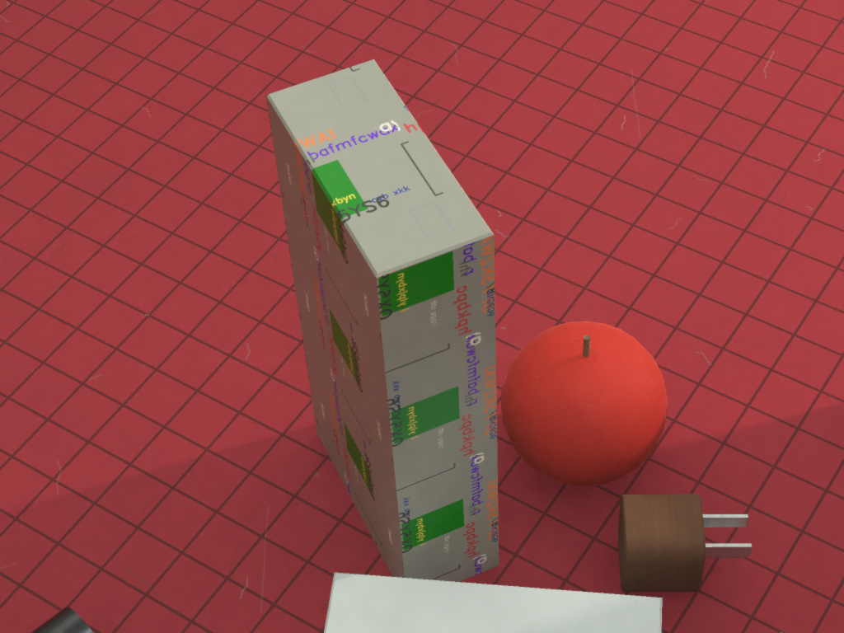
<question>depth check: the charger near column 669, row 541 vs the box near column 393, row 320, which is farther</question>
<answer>Of the pair the charger near column 669, row 541 and the box near column 393, row 320, the one farther out is the charger.</answer>
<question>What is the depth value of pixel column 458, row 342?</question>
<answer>The z-distance from the camera to pixel column 458, row 342 is 52.4 cm.</answer>
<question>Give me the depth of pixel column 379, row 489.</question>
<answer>From the lens, pixel column 379, row 489 is about 59.4 cm away.</answer>
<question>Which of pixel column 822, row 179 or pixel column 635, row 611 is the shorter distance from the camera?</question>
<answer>Between pixel column 635, row 611 and pixel column 822, row 179, the nearer to the camera turns out to be pixel column 635, row 611.</answer>
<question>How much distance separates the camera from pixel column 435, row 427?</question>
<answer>Pixel column 435, row 427 is at a depth of 55.1 cm.</answer>
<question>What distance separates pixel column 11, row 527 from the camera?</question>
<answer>Looking through the camera, pixel column 11, row 527 is about 65.4 cm away.</answer>
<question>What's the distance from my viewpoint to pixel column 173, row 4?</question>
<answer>Pixel column 173, row 4 is at a depth of 86.2 cm.</answer>
